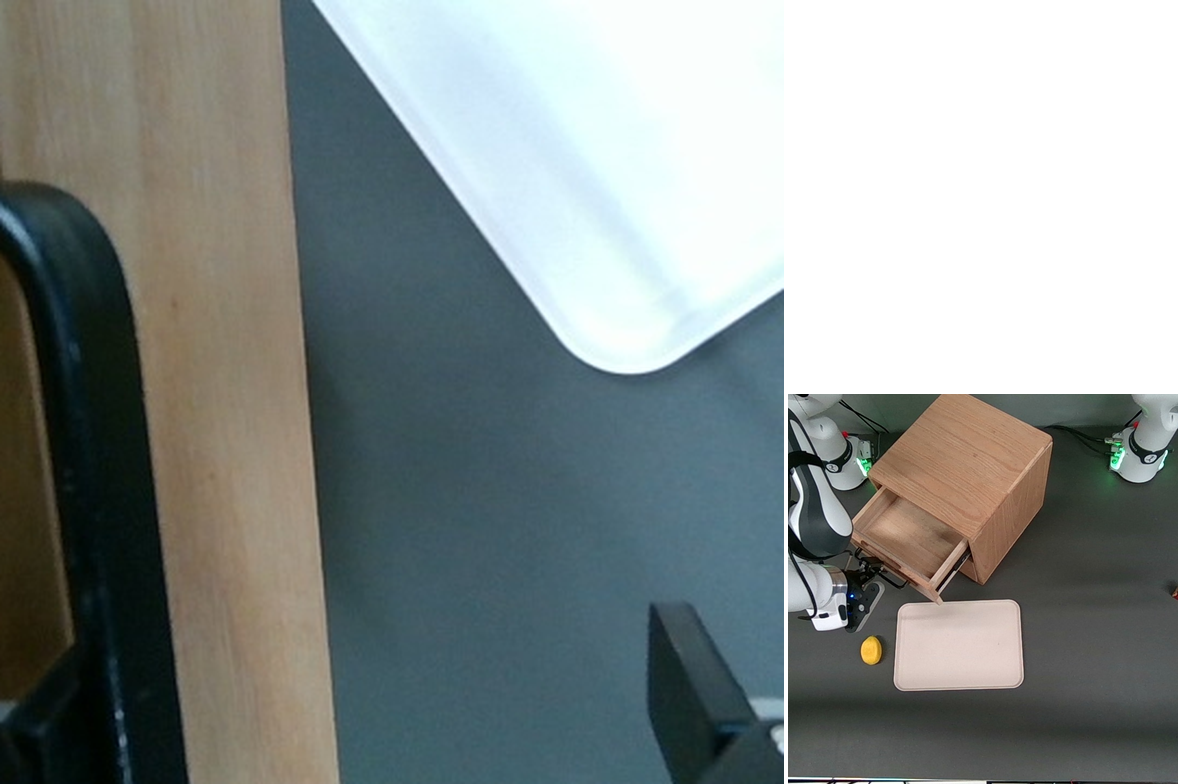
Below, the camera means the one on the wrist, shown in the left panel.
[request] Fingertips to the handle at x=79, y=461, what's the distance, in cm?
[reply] About 6.9 cm
